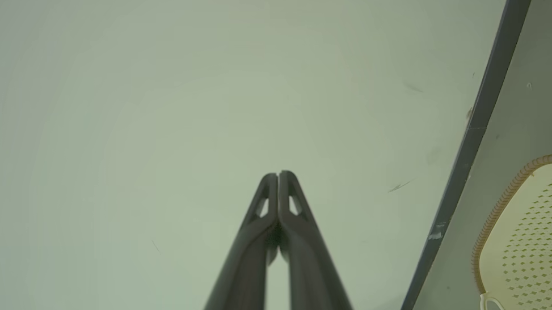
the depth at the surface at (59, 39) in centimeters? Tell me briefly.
Looks like 42.5 centimetres.
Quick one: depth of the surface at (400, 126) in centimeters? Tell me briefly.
About 59.4 centimetres from the camera.
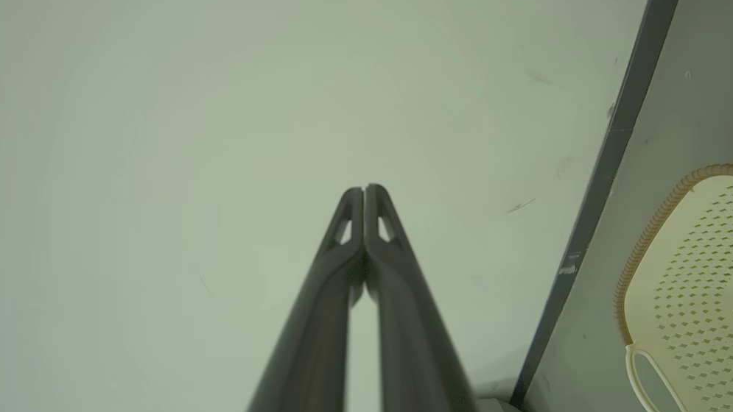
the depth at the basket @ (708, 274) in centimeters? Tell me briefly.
Looks like 46.0 centimetres.
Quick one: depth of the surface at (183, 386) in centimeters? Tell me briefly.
About 93.1 centimetres from the camera.
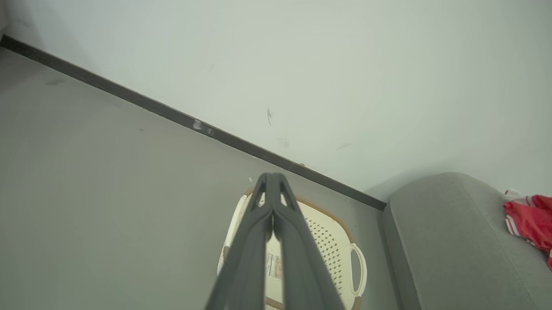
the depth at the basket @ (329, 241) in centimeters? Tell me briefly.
Looks like 52.0 centimetres.
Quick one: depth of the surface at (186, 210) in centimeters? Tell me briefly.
About 51.2 centimetres from the camera.
